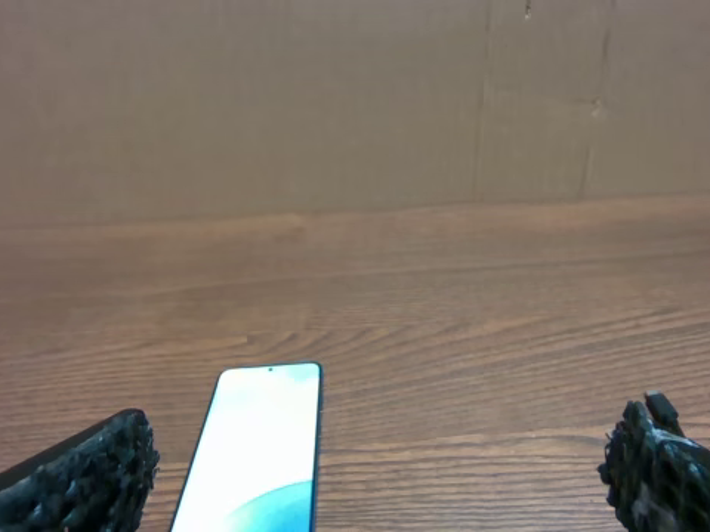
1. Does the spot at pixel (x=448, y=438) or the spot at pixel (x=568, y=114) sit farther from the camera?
the spot at pixel (x=568, y=114)
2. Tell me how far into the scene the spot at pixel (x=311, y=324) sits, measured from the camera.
16.5 inches
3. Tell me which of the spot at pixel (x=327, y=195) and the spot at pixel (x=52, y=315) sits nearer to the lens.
the spot at pixel (x=52, y=315)
